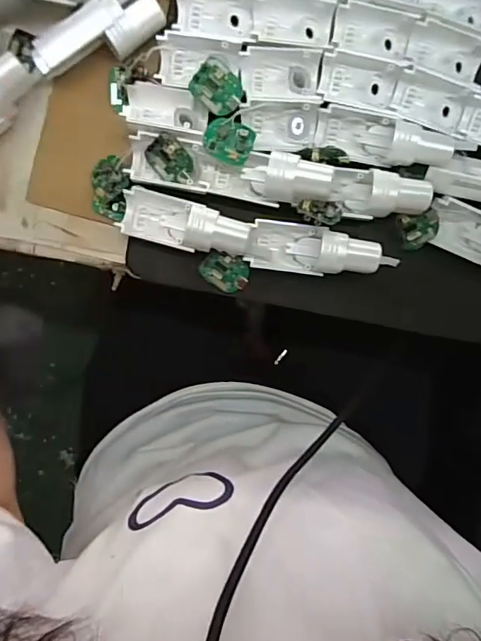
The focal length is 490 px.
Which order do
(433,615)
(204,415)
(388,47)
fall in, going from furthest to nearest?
1. (204,415)
2. (388,47)
3. (433,615)

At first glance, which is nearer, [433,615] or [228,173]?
[433,615]

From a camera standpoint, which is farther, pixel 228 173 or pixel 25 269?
pixel 25 269

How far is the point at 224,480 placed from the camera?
31.3cm

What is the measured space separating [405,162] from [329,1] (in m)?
0.12

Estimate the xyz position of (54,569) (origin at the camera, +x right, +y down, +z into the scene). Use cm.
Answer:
(-11.1, 14.8, 29.2)

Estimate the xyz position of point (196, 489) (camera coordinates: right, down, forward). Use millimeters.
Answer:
(-27, 104, 304)

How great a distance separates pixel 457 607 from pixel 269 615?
10.6cm

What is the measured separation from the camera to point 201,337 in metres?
0.69

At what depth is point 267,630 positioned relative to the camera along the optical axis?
9.20 inches

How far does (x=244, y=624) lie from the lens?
22.9cm

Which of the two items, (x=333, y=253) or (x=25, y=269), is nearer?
(x=333, y=253)

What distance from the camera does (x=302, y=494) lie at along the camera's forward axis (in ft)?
1.06

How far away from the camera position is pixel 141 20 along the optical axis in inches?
13.35

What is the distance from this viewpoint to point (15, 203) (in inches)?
14.68

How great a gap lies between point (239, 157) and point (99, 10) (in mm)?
134

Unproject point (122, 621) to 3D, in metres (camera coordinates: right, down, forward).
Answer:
(-0.056, 0.142, 0.232)

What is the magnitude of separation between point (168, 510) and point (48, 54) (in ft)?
1.00

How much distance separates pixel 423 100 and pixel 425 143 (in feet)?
0.19

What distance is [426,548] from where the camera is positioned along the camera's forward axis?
0.30 metres

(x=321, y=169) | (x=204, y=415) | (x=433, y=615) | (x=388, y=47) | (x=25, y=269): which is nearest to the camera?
(x=433, y=615)

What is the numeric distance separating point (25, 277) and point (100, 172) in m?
0.78

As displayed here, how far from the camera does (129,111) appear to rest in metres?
0.36
